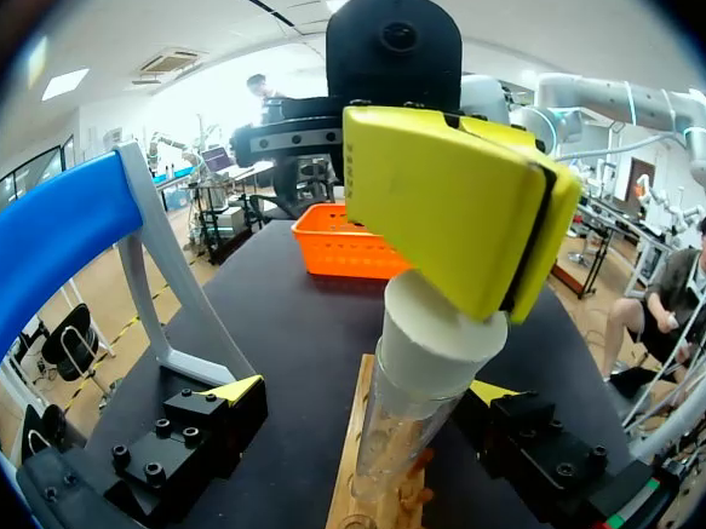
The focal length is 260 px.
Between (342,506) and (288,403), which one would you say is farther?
(288,403)

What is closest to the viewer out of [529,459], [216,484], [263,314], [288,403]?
[529,459]

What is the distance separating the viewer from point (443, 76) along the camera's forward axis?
9.6cm

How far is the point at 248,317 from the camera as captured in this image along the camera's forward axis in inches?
14.11

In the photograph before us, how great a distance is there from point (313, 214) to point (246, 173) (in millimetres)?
1628

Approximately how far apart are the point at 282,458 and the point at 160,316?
1.82 meters

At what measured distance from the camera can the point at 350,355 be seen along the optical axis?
0.30m

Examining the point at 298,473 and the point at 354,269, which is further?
the point at 354,269

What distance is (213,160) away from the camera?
5.802ft

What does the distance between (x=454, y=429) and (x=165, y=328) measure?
0.43 m

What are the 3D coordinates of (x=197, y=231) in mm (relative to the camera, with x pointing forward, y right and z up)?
(2434, -1687, 388)

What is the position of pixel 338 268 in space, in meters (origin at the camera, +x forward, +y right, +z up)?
(0.441, -0.025, -0.006)

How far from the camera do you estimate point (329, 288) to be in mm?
422

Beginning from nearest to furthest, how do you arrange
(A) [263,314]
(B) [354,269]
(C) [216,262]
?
(A) [263,314] → (B) [354,269] → (C) [216,262]

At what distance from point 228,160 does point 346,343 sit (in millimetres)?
2210

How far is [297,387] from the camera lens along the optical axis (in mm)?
260

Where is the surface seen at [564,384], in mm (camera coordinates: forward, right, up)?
(230, 288, -155)

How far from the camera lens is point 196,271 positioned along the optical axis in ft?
6.42

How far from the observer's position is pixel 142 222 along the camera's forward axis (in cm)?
14.4

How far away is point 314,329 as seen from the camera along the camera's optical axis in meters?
0.34

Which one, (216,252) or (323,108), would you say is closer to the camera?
(323,108)

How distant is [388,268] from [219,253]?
2134 millimetres

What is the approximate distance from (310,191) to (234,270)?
4.989 feet
